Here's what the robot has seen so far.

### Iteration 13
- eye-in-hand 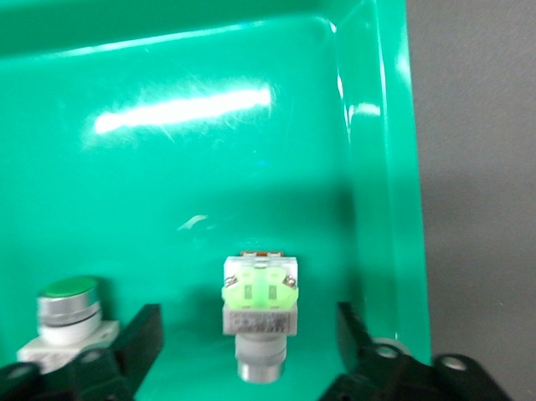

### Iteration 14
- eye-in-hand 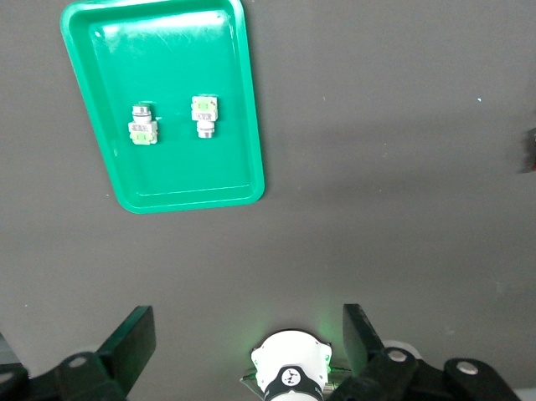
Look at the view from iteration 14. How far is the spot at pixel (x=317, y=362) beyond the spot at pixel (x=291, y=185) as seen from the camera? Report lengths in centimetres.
11.7 centimeters
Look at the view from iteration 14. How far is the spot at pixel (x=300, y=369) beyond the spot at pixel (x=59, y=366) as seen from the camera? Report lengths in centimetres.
56.6 centimeters
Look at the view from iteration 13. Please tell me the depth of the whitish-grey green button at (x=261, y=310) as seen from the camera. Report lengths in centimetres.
15.9 centimeters
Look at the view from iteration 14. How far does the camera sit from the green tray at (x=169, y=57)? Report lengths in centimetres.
50.1 centimeters
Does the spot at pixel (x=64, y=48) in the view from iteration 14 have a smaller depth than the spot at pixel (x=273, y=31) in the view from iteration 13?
no
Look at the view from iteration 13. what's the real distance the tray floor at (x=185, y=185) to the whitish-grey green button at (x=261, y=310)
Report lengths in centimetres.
7.9 centimeters
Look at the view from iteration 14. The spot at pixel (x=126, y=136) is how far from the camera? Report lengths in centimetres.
55.3 centimeters
